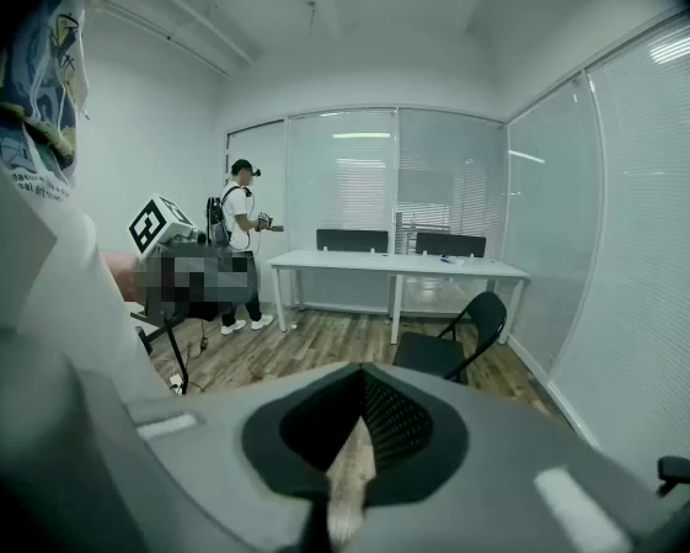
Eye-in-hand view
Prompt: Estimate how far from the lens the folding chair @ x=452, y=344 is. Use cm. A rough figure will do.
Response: Around 100 cm.

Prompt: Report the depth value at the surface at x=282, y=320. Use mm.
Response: Maybe 1843 mm.

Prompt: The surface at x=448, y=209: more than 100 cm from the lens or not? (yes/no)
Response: yes

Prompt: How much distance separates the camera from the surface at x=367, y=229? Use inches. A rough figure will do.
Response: It's about 77 in away.

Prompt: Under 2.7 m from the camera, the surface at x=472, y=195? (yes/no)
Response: yes

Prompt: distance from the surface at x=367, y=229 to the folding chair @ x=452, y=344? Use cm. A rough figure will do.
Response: Roughly 140 cm.

